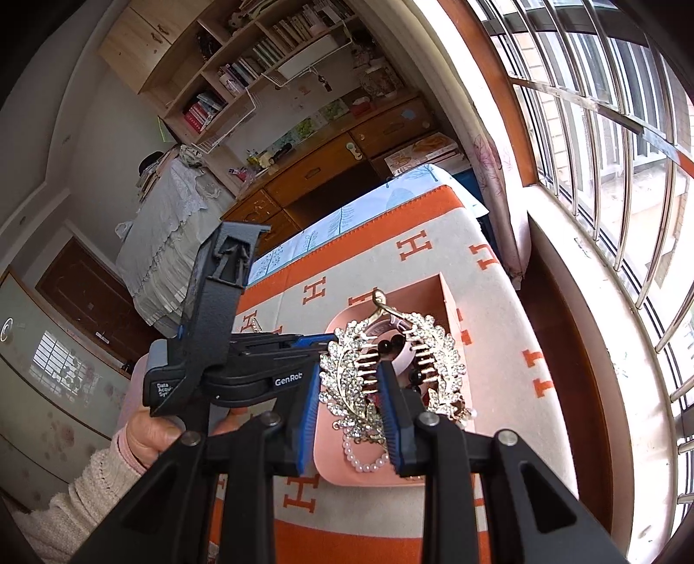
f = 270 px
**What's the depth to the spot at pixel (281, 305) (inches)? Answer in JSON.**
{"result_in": 18.4}

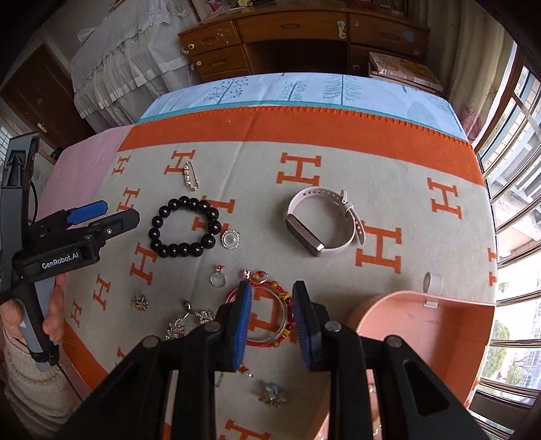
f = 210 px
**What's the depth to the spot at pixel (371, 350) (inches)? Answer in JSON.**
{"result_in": 2.5}

